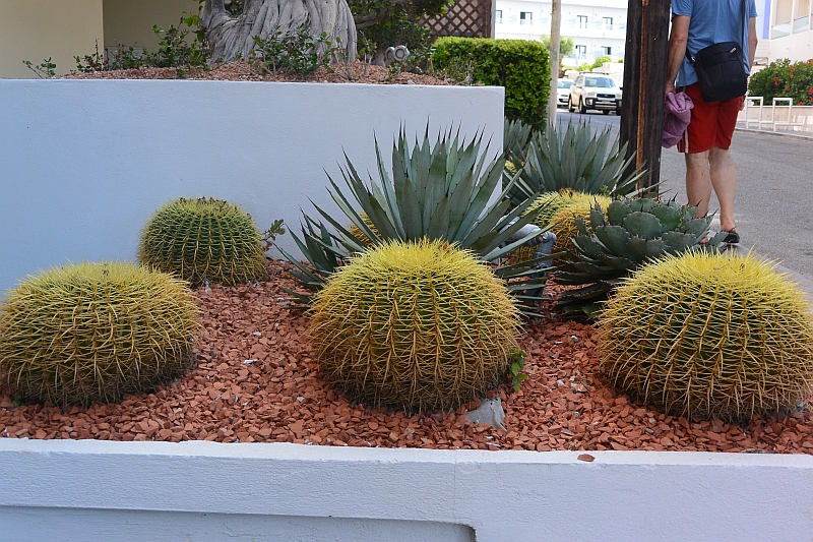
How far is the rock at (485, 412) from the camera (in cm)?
212.0
